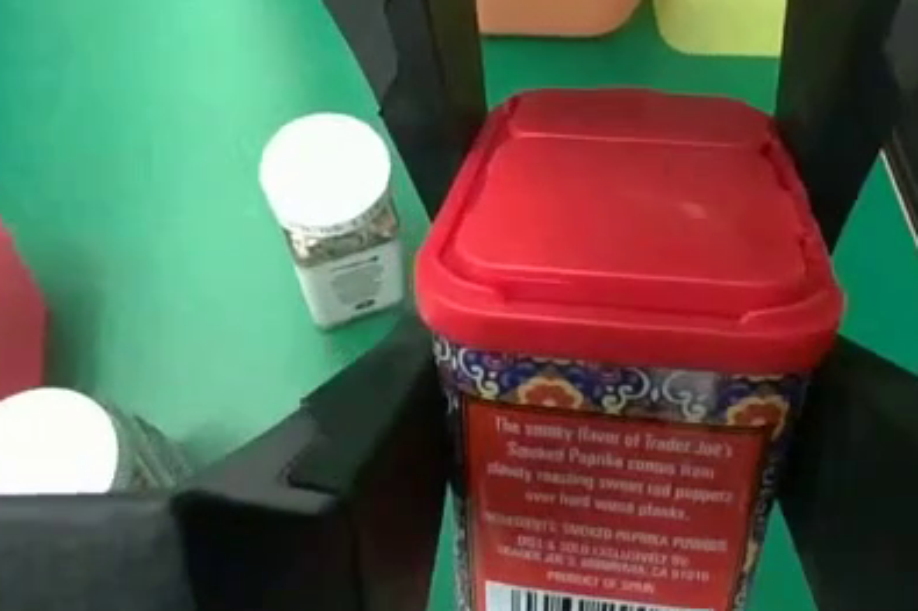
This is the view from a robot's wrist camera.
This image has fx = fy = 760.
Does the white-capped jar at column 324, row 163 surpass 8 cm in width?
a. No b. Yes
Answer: a. No
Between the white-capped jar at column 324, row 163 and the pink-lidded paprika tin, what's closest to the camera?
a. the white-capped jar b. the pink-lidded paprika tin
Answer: b. the pink-lidded paprika tin
